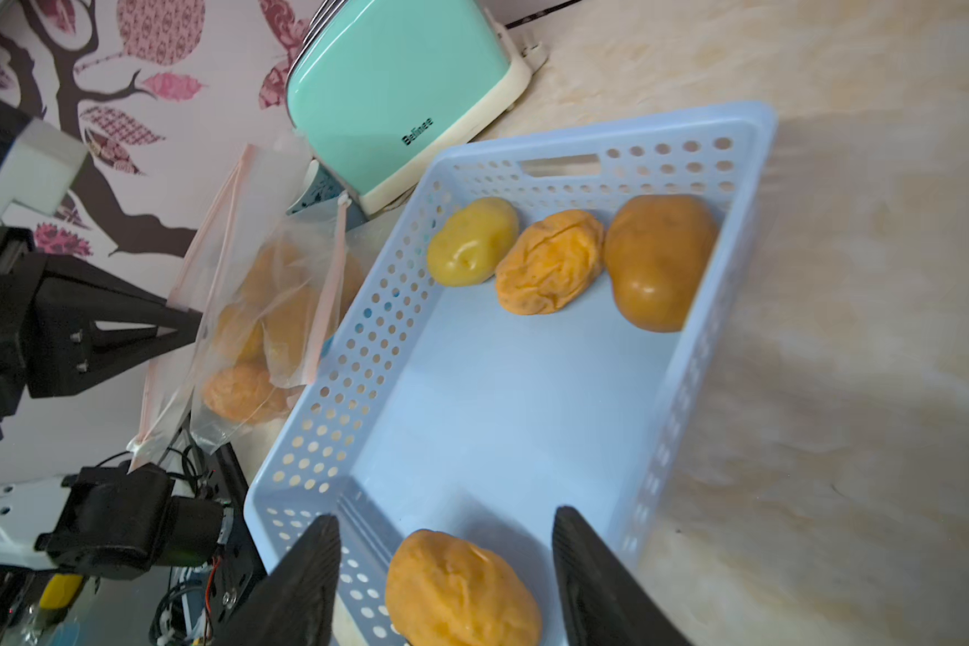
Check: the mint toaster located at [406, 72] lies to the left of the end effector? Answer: yes
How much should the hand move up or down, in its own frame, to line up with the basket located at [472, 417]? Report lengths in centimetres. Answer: down 11 centimetres
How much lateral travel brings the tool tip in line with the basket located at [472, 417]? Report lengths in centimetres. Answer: right 2 centimetres
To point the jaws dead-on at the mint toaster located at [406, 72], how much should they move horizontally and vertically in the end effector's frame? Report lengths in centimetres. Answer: left 5 centimetres / up 13 centimetres
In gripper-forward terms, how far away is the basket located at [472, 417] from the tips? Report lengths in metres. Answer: 0.17 metres
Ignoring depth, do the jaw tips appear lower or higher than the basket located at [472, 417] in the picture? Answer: lower
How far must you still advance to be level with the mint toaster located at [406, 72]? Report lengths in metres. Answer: 0.42 metres
